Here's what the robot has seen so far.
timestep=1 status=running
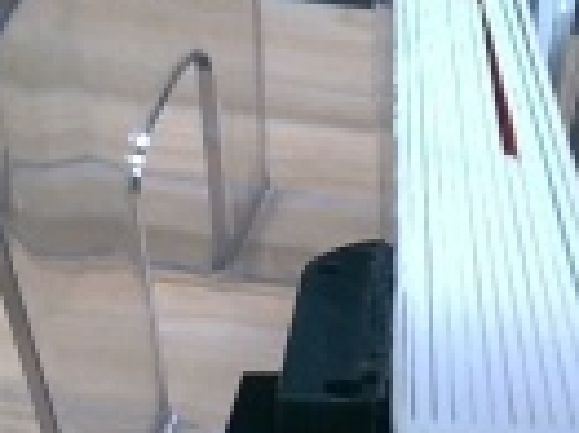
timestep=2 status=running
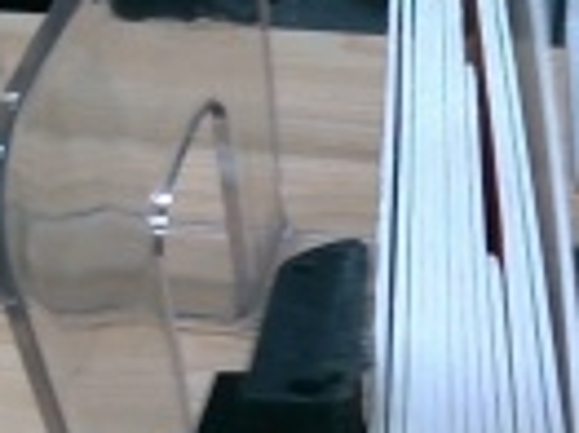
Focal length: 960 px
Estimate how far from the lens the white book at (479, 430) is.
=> Along the camera's viewing axis, the white book at (479, 430) is 7.9 centimeters out.
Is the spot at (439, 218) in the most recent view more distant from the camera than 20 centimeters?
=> no
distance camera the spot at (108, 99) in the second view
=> The spot at (108, 99) in the second view lies at roughly 15.7 centimeters from the camera.
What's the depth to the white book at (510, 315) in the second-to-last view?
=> The camera sees the white book at (510, 315) in the second-to-last view at a depth of 7.7 centimeters.
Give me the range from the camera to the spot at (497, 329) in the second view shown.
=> The range from the camera to the spot at (497, 329) in the second view shown is 8.8 centimeters.
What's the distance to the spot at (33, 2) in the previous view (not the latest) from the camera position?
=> Measured from the camera, the spot at (33, 2) in the previous view (not the latest) is 14.3 centimeters away.
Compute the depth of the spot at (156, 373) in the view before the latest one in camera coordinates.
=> The range from the camera to the spot at (156, 373) in the view before the latest one is 21.7 centimeters.
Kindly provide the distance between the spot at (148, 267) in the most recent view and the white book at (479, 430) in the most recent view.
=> The real-world distance between the spot at (148, 267) in the most recent view and the white book at (479, 430) in the most recent view is approximately 10.9 centimeters.
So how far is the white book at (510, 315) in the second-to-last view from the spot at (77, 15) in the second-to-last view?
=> distance from the white book at (510, 315) in the second-to-last view to the spot at (77, 15) in the second-to-last view is roughly 10.5 centimeters
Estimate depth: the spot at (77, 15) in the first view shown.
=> The distance from the camera to the spot at (77, 15) in the first view shown is 15.9 centimeters.
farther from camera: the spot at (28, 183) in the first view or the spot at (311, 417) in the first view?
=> Between the spot at (28, 183) in the first view and the spot at (311, 417) in the first view, the one lying at greater depth is the spot at (28, 183) in the first view.
